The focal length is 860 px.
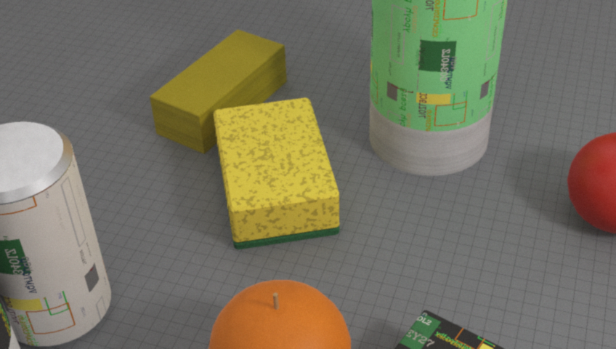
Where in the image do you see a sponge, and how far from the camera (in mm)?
(275, 174), 564 mm

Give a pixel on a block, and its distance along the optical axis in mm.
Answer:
[218, 87], 641 mm

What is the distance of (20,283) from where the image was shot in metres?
0.469

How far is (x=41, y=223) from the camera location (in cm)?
44.7

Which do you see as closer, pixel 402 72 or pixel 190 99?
pixel 402 72

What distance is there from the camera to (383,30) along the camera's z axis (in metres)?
0.560

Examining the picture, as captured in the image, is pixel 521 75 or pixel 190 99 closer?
pixel 190 99

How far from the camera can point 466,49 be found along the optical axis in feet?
1.795

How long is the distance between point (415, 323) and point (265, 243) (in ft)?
0.419

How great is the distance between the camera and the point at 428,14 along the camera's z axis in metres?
0.530

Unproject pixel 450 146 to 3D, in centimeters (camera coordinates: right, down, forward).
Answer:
(9.8, -1.9, 59.8)

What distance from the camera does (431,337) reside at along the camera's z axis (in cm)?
47.2

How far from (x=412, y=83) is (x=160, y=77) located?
0.244 m

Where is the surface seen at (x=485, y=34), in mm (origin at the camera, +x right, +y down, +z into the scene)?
(113, -89, 547)

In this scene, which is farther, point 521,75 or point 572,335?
point 521,75

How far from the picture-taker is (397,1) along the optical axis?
1.758ft

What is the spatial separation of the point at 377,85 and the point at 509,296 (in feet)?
0.555

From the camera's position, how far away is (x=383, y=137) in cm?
61.5

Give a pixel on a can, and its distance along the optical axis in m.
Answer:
(47, 240), 0.455 m

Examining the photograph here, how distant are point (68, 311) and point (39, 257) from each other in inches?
1.90
